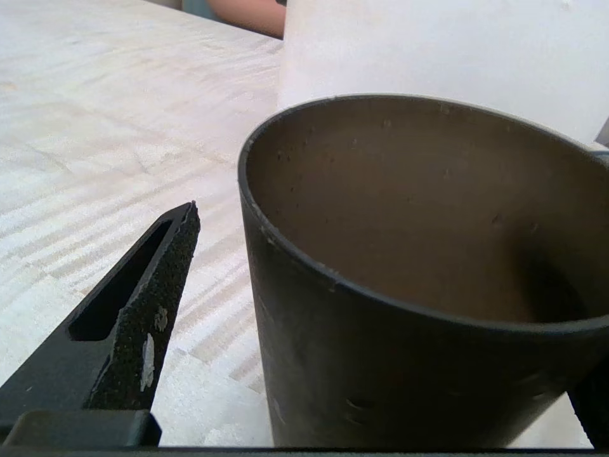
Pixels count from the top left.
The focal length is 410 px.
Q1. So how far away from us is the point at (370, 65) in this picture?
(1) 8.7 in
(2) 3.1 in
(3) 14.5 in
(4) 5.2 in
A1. 1

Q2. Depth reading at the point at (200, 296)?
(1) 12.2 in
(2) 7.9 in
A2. 2

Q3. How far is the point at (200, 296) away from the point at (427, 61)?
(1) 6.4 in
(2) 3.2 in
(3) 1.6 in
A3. 1

